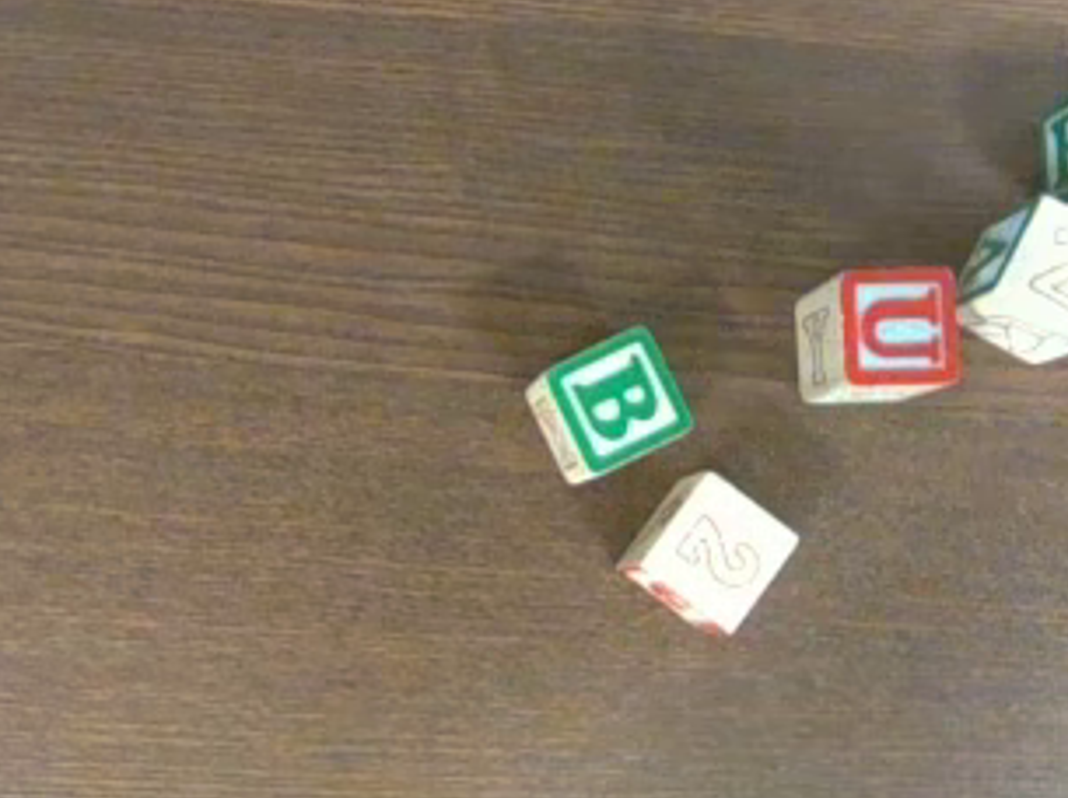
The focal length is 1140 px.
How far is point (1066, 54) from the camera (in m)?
0.331
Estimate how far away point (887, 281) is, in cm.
29.2
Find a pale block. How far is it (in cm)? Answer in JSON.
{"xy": [705, 561], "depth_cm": 28.8}
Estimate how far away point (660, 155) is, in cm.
32.7
